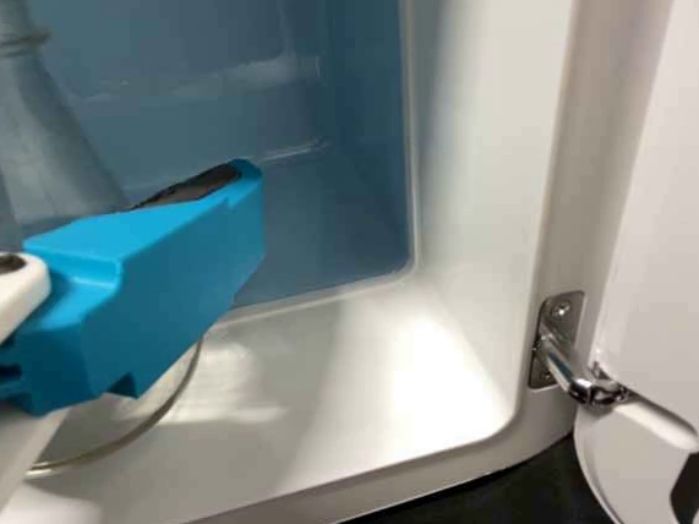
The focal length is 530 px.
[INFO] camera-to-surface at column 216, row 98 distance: 27.9 cm
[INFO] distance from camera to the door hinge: 14.5 cm
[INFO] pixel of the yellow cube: not in frame
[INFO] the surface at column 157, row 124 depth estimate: 28.1 cm
